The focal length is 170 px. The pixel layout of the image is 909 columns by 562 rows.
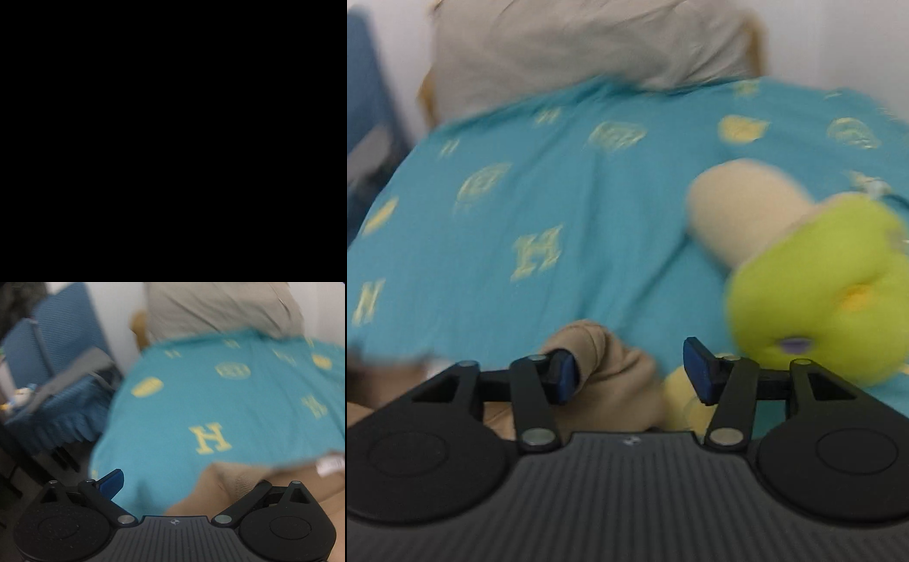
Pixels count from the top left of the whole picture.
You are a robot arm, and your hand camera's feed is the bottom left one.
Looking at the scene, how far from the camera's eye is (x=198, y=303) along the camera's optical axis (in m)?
0.424

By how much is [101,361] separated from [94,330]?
1.036 feet

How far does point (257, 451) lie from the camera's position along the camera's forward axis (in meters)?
0.136

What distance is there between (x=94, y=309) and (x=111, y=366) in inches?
15.24

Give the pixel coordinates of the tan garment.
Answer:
(229, 489)

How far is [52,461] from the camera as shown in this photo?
0.801 metres

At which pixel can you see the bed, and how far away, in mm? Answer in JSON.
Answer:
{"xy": [195, 401], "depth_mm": 216}

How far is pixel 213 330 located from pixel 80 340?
646 millimetres

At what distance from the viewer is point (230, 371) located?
0.854ft

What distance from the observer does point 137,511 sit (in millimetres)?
121

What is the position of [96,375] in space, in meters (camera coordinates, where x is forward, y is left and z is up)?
(0.495, 0.253, 0.159)

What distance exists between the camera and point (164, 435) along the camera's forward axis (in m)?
0.182

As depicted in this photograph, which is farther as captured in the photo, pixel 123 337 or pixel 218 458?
pixel 123 337

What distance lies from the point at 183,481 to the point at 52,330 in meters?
0.961

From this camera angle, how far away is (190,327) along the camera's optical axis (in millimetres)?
466

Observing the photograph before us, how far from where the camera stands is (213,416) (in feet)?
0.610

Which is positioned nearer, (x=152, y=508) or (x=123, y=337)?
(x=152, y=508)

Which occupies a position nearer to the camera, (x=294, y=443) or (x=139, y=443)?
(x=294, y=443)

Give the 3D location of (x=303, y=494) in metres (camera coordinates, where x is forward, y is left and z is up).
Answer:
(0.066, -0.076, -0.041)
